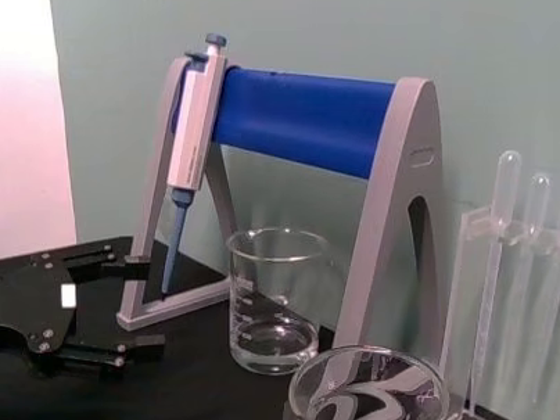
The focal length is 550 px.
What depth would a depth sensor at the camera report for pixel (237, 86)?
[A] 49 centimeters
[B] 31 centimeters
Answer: A
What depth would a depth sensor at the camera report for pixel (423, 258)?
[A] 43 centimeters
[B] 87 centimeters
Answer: A
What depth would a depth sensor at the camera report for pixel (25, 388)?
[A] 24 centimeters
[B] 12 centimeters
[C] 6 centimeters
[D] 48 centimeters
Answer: D
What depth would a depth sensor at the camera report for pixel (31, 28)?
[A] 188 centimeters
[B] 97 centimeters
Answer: B
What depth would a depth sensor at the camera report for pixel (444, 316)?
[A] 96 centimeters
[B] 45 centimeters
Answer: B
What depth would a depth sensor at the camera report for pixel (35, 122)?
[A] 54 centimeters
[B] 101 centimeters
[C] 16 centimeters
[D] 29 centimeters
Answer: B
